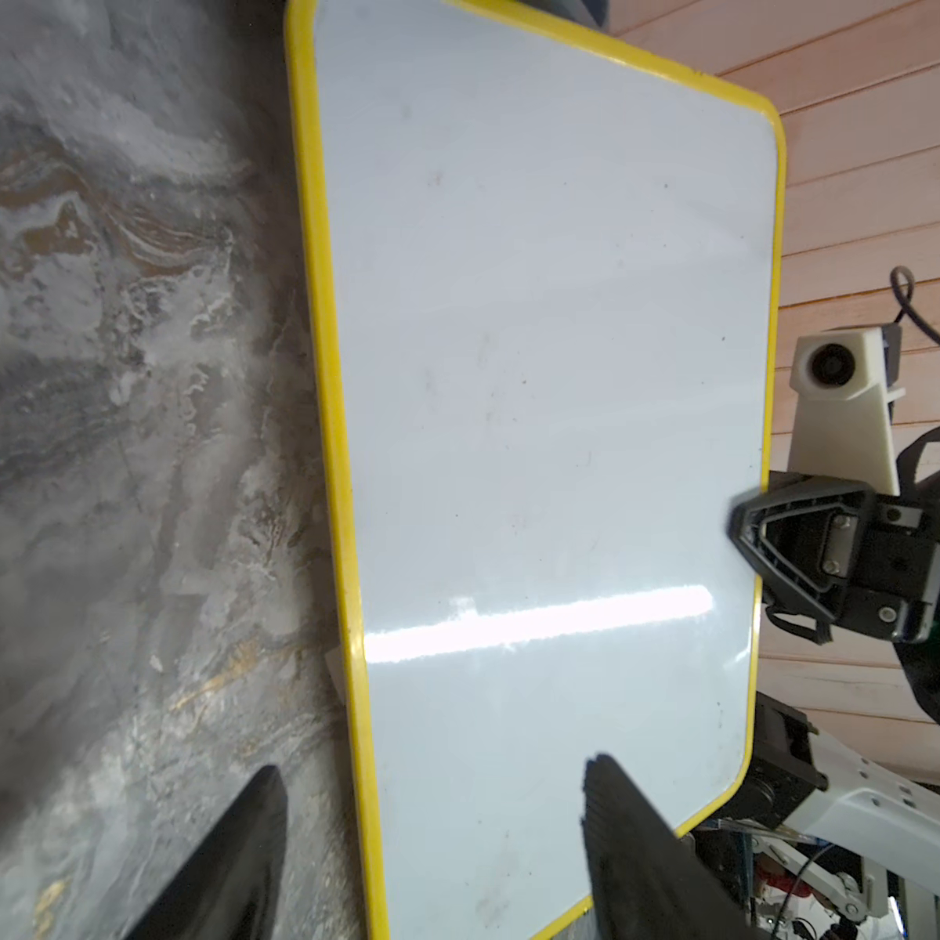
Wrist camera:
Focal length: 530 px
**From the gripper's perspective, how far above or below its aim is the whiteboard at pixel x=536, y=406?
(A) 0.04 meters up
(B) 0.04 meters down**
A

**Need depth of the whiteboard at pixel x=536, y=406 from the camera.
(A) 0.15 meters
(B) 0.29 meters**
A

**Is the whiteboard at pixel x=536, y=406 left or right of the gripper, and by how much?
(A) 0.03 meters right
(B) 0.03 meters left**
A

